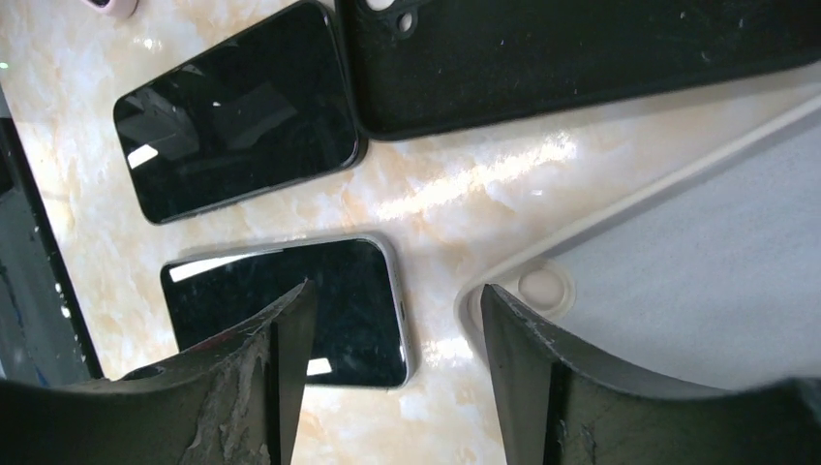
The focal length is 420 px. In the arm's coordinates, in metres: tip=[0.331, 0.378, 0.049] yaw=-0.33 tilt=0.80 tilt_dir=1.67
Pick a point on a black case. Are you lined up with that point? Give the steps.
Black case: at (582, 49)
Spot straight below the gripper: (428, 274)
Gap right in the image ≈ 0.054 m
Gap up in the image ≈ 0.082 m
Image right, in the arm's axes = (cos(yaw), sin(yaw)) = (cos(-0.33), sin(-0.33)) = (0.946, -0.324)
Image up, in the arm's axes = (-sin(yaw), cos(yaw)) = (0.324, 0.946)
Move = gap right · image right + gap up · image up = 0.054 · (0.946, -0.324) + 0.082 · (0.324, 0.946) = (0.078, 0.060) m
Target = tip + move = (0.331, 0.378) + (0.078, 0.060) = (0.409, 0.438) m
Length of the move = √(0.078² + 0.060²) = 0.098 m
Lined up (within 0.02 m)? 0.098 ≥ 0.02, so no
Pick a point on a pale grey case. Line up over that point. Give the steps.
Pale grey case: at (696, 271)
Spot straight below the gripper: (428, 274)
Gap right in the image ≈ 0.093 m
Gap up in the image ≈ 0.012 m
Image right, in the arm's axes = (cos(yaw), sin(yaw)) = (cos(-0.33), sin(-0.33)) = (0.946, -0.324)
Image up, in the arm's axes = (-sin(yaw), cos(yaw)) = (0.324, 0.946)
Move = gap right · image right + gap up · image up = 0.093 · (0.946, -0.324) + 0.012 · (0.324, 0.946) = (0.092, -0.019) m
Target = tip + move = (0.331, 0.378) + (0.092, -0.019) = (0.423, 0.359) m
Length of the move = √(0.092² + (-0.019)²) = 0.094 m
Lined up before moving (within 0.02 m)? 0.094 ≥ 0.02, so no
